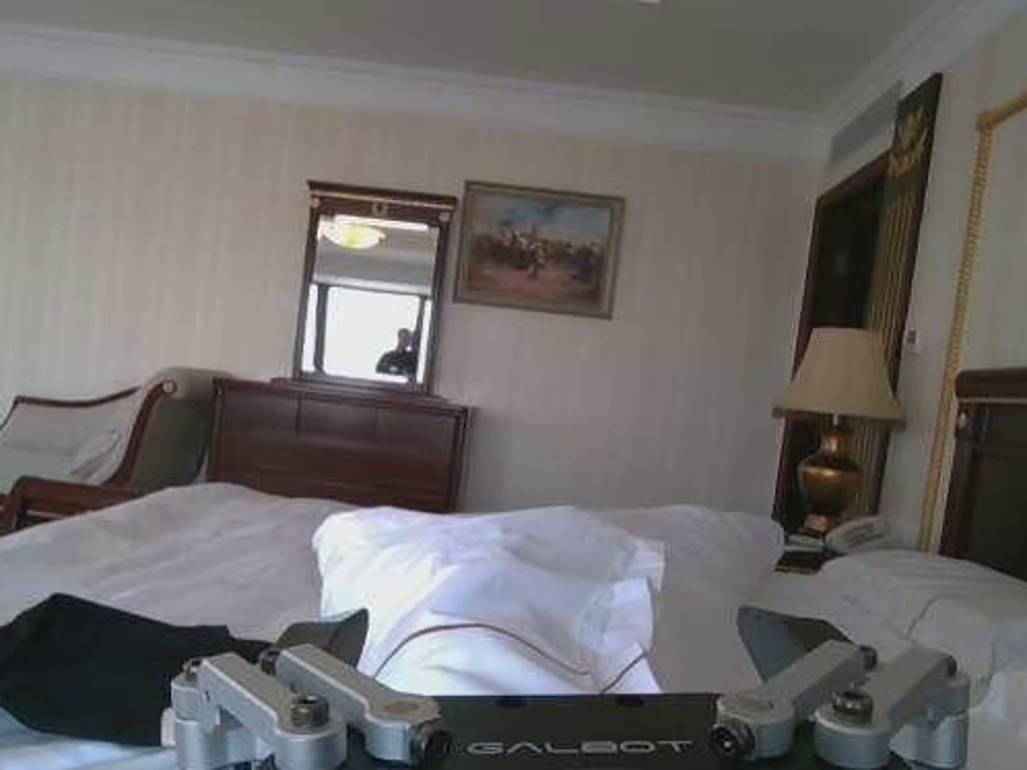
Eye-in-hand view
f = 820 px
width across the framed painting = 0.78 meters
